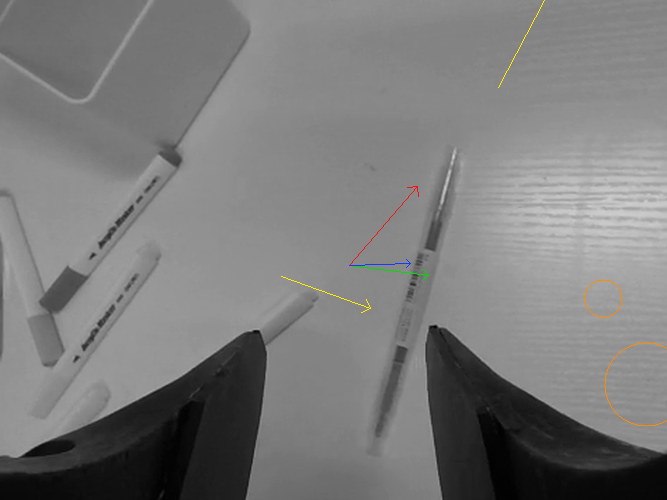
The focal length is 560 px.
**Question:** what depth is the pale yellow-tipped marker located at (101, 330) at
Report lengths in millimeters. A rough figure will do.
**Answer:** 324

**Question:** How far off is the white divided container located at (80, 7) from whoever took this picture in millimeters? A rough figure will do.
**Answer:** 289

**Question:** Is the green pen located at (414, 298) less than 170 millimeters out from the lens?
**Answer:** no

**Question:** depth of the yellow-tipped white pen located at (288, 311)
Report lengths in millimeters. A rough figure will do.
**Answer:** 288

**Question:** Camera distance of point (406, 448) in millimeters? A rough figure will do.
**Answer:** 261

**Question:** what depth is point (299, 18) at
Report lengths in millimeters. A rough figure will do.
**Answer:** 324

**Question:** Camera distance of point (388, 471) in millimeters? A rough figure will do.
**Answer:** 262

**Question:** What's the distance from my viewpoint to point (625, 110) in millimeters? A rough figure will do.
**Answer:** 256

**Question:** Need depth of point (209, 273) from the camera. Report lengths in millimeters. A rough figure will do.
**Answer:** 314

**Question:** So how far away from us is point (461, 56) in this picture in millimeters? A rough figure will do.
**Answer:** 287

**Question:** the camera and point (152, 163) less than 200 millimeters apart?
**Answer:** no

